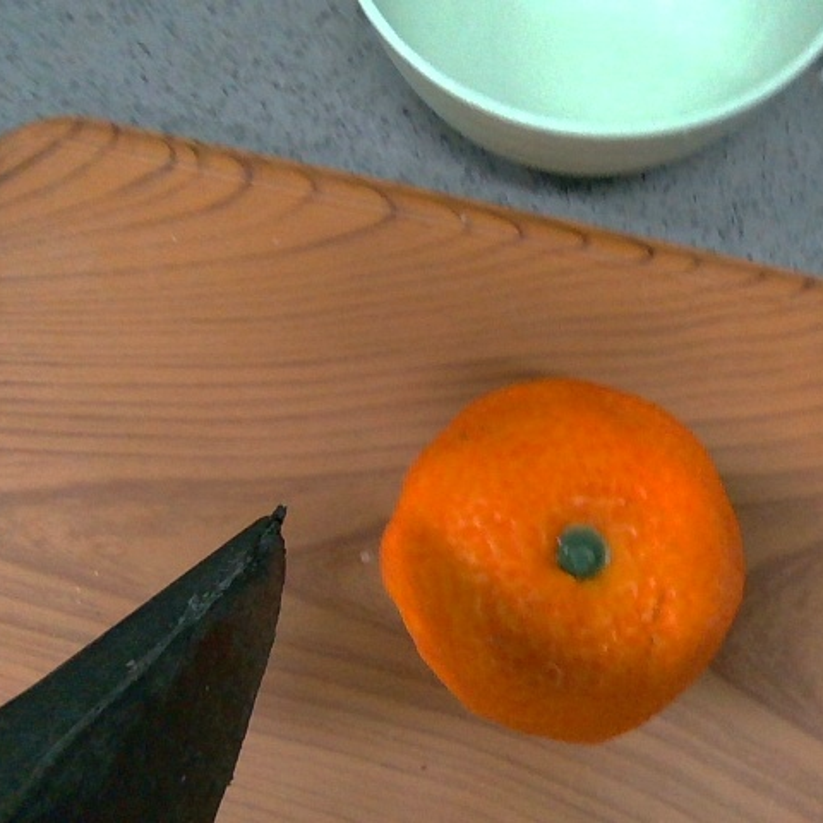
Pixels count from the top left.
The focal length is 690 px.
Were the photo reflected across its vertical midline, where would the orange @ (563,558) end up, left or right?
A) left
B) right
A) left
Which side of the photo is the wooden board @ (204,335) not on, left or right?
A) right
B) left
A) right
